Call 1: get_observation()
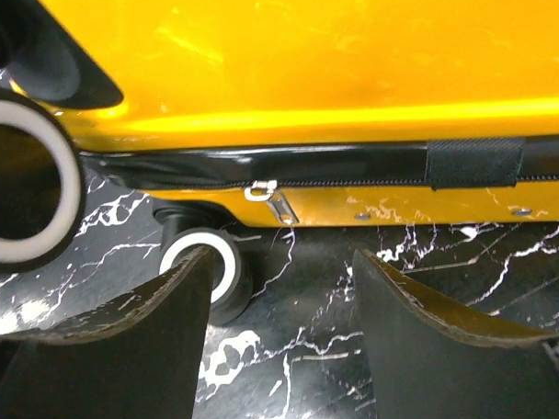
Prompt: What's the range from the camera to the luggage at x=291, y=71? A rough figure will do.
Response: 0.11 m

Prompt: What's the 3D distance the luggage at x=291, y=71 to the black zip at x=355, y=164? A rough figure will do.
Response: 0.04 m

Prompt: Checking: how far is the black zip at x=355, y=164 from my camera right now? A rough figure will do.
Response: 0.14 m

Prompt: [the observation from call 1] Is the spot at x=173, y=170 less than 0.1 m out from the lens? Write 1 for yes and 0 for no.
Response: 0

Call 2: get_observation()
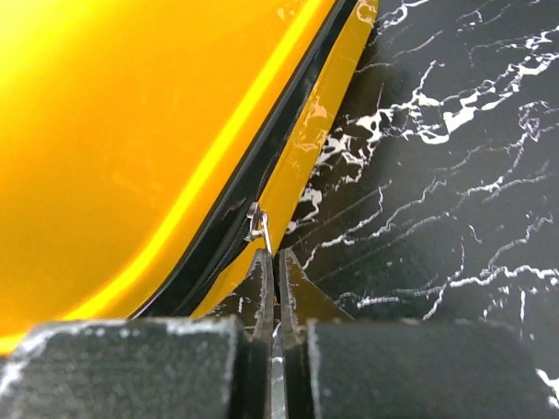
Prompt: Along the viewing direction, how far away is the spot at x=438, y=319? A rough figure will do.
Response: 0.23 m

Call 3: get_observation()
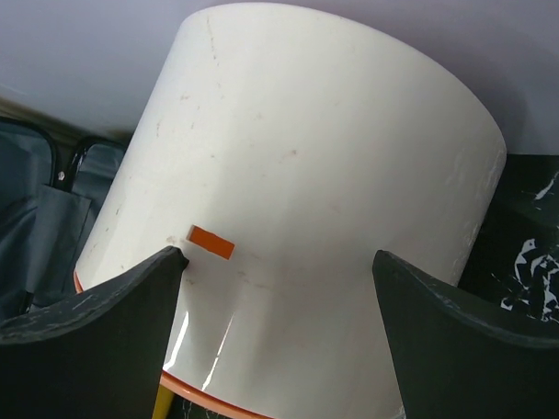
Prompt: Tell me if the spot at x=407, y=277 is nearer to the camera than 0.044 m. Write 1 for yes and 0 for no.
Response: 0

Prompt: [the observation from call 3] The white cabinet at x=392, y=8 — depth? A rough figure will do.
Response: 0.17 m

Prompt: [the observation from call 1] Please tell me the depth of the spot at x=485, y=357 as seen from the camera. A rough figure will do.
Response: 0.05 m

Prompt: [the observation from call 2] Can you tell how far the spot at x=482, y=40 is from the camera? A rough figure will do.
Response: 0.32 m

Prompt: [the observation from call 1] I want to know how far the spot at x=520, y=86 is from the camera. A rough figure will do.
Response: 0.11 m

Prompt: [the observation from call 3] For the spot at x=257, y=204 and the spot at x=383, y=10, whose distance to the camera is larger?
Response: the spot at x=383, y=10

